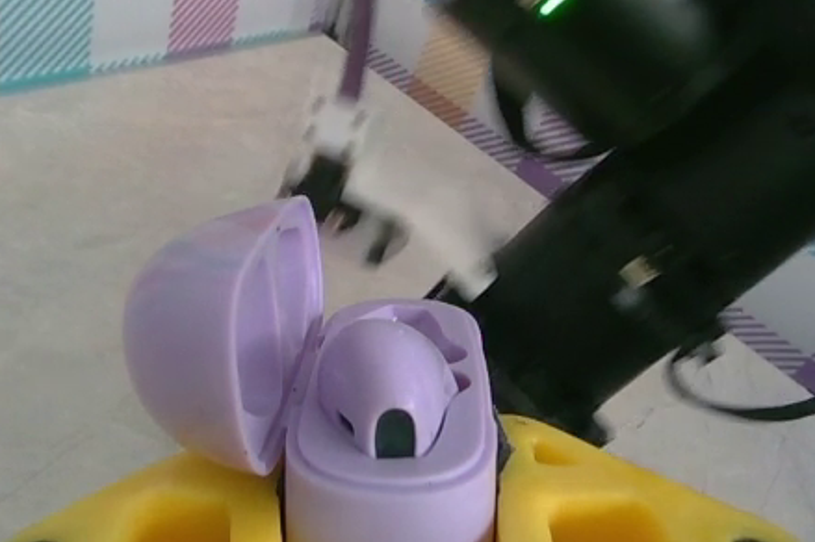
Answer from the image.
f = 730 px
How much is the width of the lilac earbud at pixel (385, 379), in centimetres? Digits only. 1.3
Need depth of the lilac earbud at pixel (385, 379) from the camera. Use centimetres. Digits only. 6.5
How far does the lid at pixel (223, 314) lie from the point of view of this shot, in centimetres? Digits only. 6.2
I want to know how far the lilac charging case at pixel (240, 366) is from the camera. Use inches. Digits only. 2.5
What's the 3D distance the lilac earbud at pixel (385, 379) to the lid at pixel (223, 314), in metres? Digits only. 0.015
